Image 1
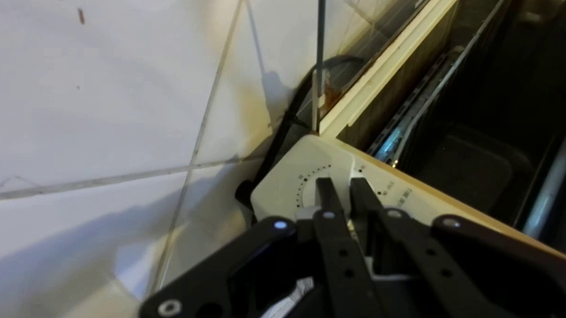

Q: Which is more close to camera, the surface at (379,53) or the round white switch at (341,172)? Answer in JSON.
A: {"answer": "round white switch at (341,172)"}
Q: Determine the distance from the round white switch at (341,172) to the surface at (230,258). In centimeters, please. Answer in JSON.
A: {"answer_cm": 10.5}
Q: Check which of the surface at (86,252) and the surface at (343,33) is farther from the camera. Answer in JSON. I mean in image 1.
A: {"answer": "surface at (343,33)"}
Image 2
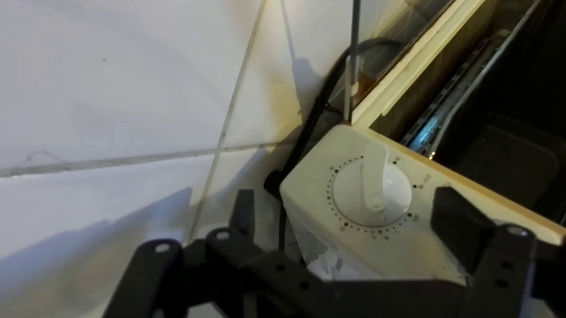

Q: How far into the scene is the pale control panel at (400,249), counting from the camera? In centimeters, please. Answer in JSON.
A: {"answer_cm": 16.3}
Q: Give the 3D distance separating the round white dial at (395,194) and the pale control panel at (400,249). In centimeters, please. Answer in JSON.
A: {"answer_cm": 2.8}
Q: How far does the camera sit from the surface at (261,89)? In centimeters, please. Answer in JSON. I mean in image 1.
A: {"answer_cm": 19.2}
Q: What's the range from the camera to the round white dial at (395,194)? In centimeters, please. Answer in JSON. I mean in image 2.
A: {"answer_cm": 17.6}
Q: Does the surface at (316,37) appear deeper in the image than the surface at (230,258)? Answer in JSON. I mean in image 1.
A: {"answer": true}
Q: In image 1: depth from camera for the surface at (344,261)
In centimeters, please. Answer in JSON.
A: {"answer_cm": 9.4}
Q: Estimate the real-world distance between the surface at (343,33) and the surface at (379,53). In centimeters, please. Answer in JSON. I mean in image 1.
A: {"answer_cm": 5.2}
